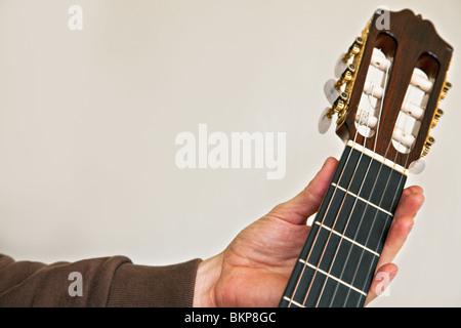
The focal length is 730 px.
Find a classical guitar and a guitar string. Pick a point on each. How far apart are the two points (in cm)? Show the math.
Classical guitar: pixel (372, 153), depth: about 60.9 cm
Guitar string: pixel (328, 208), depth: about 59.0 cm
Offset in the image plane: about 5.9 cm
Depth offset = 60.9 - 59.0 = 1.9 cm
Distance = sqrt(offset in the image plane^2 + depth offset^2) = sqrt(5.9^2 + 1.9^2) = 6.2 cm
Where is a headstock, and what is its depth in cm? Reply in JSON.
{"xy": [390, 87], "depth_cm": 61.5}
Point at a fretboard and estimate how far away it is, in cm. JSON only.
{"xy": [347, 234], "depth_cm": 58.7}
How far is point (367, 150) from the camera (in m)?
0.609
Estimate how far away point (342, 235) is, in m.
0.585
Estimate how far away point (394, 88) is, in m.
0.615
